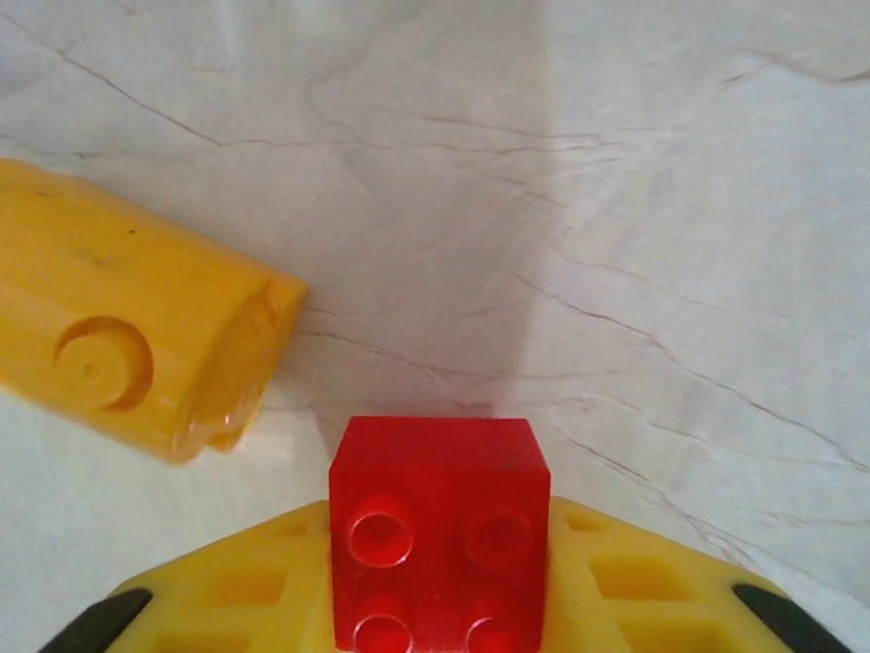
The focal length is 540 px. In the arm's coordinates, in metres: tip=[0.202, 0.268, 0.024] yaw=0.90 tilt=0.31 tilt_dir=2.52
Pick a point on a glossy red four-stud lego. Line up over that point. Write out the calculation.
Glossy red four-stud lego: pixel (439, 524)
Spot straight below the gripper: (437, 529)
Gap right in the image: about 0.001 m
Gap up in the image: about 0.011 m
Image right, in the arm's axes = (cos(yaw), sin(yaw)) = (cos(0.90), sin(0.90)) = (0.622, 0.783)
Image up, in the arm's axes = (-sin(yaw), cos(yaw)) = (-0.783, 0.622)
Move = gap right * image right + gap up * image up = 0.001 * (0.622, 0.783) + 0.011 * (-0.783, 0.622) = (-0.008, 0.008) m
Target = tip + move = (0.202, 0.268) + (-0.008, 0.008) = (0.194, 0.276) m
Distance to move = sqrt((-0.008)^2 + 0.008^2) = 0.011 m
Already lined up (within 0.02 m)? 0.011 < 0.02, so yes
